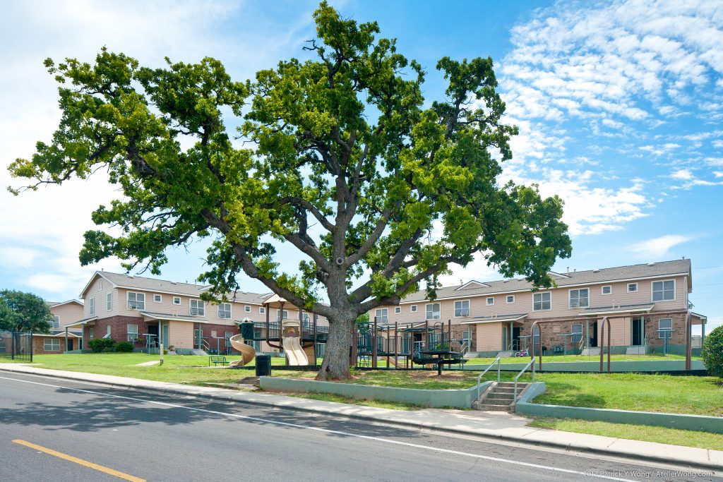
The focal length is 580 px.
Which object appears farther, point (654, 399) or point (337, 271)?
point (337, 271)

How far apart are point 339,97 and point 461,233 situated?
687 centimetres

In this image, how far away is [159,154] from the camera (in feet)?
66.9

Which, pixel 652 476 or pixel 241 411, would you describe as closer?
pixel 652 476

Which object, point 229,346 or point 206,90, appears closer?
point 206,90

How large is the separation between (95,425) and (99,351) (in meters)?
41.2

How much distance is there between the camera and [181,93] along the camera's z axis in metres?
21.9

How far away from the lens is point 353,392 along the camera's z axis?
18516 millimetres

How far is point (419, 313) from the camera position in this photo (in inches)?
2162

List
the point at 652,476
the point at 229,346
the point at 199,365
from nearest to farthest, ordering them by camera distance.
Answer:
1. the point at 652,476
2. the point at 199,365
3. the point at 229,346

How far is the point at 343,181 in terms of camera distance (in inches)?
952

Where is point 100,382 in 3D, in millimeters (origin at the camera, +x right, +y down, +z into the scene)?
(-9979, 5429, 22172)

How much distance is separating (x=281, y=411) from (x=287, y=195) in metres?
9.76

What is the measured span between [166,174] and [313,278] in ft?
27.0

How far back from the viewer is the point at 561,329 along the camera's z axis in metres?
44.6

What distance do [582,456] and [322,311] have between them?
1392cm

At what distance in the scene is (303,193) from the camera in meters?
24.5

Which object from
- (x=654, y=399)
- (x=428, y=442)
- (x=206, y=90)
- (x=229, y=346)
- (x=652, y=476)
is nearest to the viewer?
(x=652, y=476)

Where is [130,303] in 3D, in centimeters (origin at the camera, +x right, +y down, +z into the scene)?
(-2108, 566, 5284)

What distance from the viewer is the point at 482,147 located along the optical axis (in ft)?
81.8

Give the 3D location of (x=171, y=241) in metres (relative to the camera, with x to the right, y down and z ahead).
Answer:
(-7.99, 0.00, 24.44)

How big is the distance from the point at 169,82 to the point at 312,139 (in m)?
5.78

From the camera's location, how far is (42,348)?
6016cm
